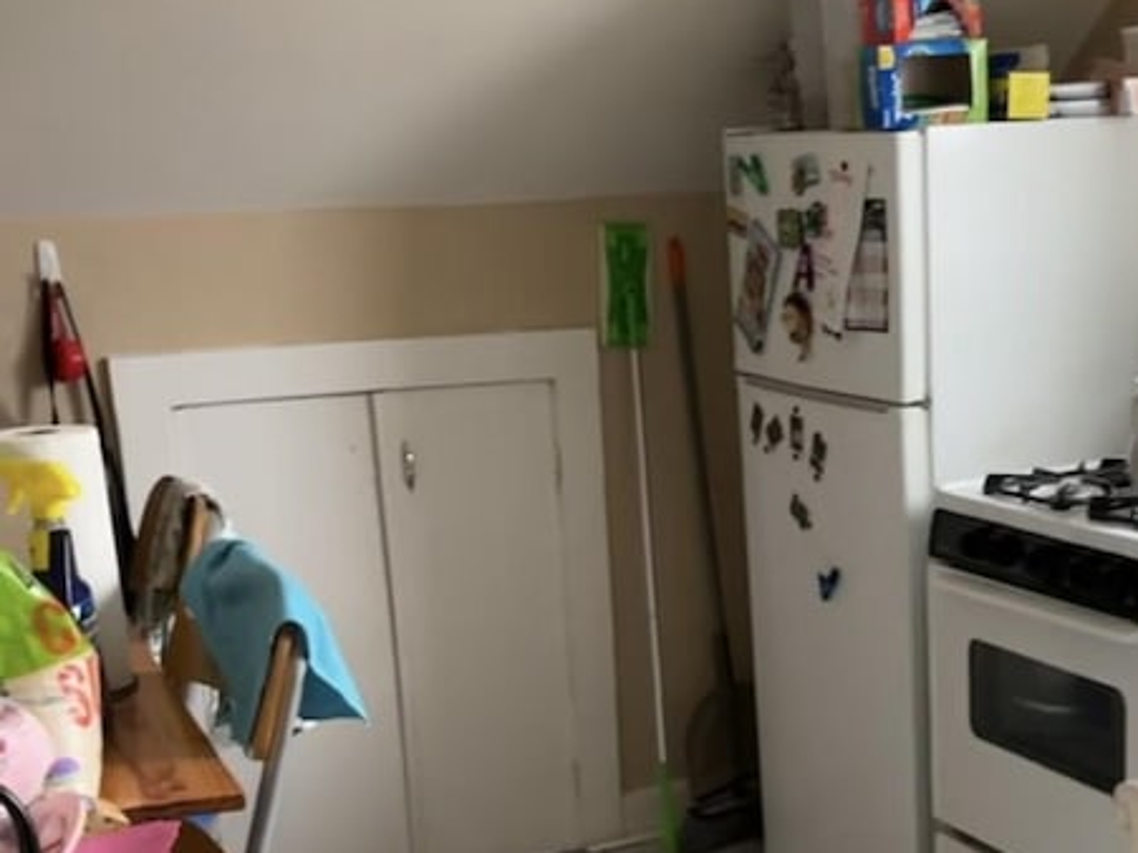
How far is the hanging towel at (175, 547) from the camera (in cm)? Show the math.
Edges: (207, 489), (132, 624)
Physical span ≈ 21.1 cm
Span in pixels = sqrt((207 - 132)^2 + (624 - 489)^2) = 154 px
Focal length ≈ 1740 px
Distance = focal length * physical span / span in pixels = 1740 * 21.1 / 154 = 238.4 cm
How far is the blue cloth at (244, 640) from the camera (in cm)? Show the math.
Edges: (242, 538), (305, 726)
Physical span ≈ 21.4 cm
Span in pixels = sqrt((305 - 242)^2 + (726 - 538)^2) = 198 px
Distance = focal length * physical span / span in pixels = 1740 * 21.4 / 198 = 188.1 cm
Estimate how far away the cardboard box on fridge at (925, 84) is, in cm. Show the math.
Edges: (861, 84), (988, 84)
Physical span ≈ 21.2 cm
Span in pixels = 988 - 861 = 127 px
Distance = focal length * physical span / span in pixels = 1740 * 21.2 / 127 = 290.5 cm
